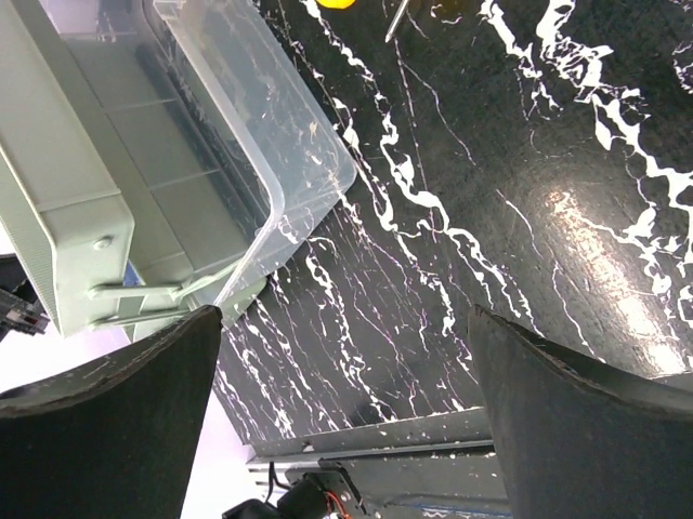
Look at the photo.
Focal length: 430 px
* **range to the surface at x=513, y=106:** 256 mm.
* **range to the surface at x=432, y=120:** 299 mm.
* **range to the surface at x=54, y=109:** 248 mm.
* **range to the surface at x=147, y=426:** 95 mm.
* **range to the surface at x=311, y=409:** 589 mm.
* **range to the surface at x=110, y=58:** 517 mm.
